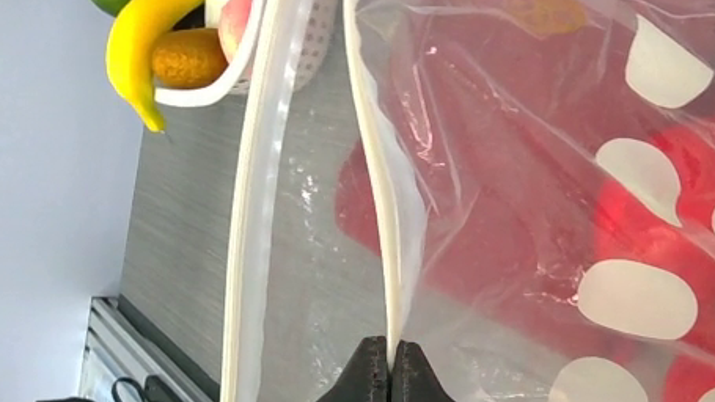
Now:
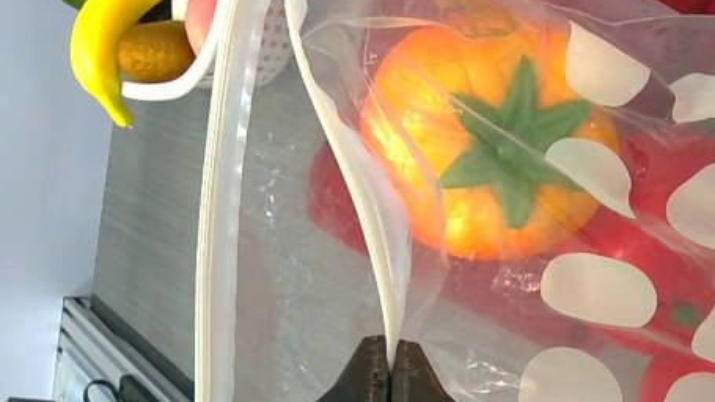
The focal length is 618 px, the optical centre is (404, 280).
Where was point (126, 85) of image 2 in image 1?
[159, 91]
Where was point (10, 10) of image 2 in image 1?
[47, 16]
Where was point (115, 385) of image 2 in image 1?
[141, 384]
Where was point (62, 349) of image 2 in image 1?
[89, 348]
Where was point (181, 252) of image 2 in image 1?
[208, 255]
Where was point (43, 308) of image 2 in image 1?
[69, 308]
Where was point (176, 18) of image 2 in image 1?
[210, 25]
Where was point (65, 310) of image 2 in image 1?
[93, 309]
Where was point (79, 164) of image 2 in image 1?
[109, 166]
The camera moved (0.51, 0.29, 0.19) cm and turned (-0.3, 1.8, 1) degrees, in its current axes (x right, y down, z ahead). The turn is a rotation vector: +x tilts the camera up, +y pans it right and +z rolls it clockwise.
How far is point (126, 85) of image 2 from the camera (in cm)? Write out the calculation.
In image 1: (159, 91)
Lens distortion: small
Without the rotation = (159, 91) rotated by (0.3, -1.8, -1) degrees = (132, 89)
Shift in x = 132 - 126 = 6 px, too small to triangulate
Depth by eye ≈ 49.5 cm
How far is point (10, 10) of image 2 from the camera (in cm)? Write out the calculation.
In image 1: (47, 16)
Lens distortion: small
Without the rotation = (47, 16) rotated by (0.3, -1.8, -1) degrees = (15, 14)
Shift in x = 15 - 10 = 5 px, too small to triangulate
Depth by eye ≈ 67.4 cm
